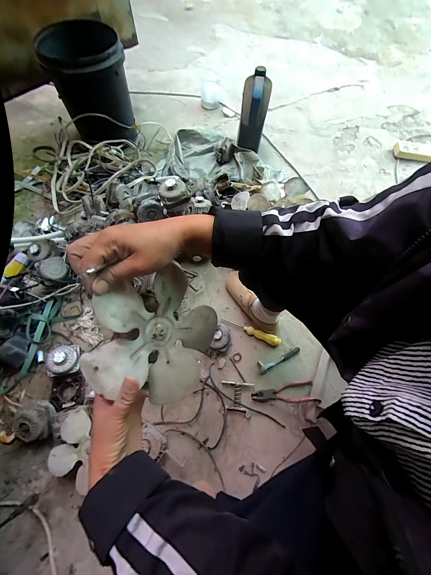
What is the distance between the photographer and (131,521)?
8.95 inches

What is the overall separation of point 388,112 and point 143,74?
1327 millimetres

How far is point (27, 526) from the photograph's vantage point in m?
0.596

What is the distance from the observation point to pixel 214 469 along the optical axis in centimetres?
64.3

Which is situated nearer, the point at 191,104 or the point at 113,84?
the point at 113,84

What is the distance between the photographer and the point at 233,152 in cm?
104.4

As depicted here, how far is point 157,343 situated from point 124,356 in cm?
4.3

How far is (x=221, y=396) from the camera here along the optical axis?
711 millimetres

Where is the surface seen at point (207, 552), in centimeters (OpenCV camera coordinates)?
(-0.8, 24.0, 21.8)

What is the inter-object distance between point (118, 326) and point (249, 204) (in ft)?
1.946

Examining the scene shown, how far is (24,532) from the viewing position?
1.931 feet

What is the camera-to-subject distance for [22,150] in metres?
1.148

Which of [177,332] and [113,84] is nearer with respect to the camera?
[177,332]

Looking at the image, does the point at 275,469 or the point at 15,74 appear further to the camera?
the point at 15,74

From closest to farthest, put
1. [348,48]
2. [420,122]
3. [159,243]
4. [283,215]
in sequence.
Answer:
[159,243], [283,215], [420,122], [348,48]

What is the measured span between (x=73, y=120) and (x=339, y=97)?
1.334 metres

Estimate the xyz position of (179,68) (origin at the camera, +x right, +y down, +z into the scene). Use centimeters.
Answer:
(-21.1, -129.2, 142.6)

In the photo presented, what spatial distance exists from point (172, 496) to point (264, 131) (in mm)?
1335

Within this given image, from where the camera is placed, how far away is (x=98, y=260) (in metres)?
0.259

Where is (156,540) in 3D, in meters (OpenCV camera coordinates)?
(-0.054, 0.230, 0.220)

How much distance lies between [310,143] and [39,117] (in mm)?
1294

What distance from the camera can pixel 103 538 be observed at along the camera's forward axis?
0.721 ft

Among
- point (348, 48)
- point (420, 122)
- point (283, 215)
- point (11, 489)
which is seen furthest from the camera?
point (348, 48)
